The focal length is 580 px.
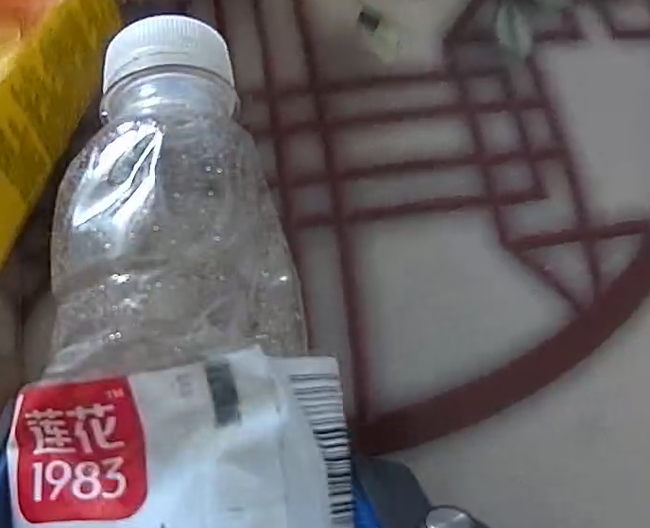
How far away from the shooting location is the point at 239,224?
0.102 metres

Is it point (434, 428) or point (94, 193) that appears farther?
point (434, 428)

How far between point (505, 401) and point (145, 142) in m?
0.117

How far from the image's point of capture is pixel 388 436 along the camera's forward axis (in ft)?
0.504

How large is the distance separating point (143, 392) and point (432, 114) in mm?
135

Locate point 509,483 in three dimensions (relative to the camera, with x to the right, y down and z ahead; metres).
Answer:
(0.054, 0.059, 0.149)

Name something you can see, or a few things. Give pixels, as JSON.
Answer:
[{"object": "clear water bottle", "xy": [177, 425]}]

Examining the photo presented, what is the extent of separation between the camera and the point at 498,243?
169 mm

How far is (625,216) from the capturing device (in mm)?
170

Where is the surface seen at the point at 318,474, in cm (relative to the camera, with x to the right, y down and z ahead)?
(0.0, 3.2, 8.6)

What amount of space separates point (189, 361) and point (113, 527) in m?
0.028

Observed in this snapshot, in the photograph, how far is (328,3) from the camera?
196mm

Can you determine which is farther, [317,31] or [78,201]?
[317,31]

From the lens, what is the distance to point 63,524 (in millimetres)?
73

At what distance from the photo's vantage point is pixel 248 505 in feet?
0.253

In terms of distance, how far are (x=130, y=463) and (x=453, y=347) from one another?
4.12 inches

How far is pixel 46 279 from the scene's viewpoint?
16.8cm

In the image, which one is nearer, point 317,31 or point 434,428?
point 434,428
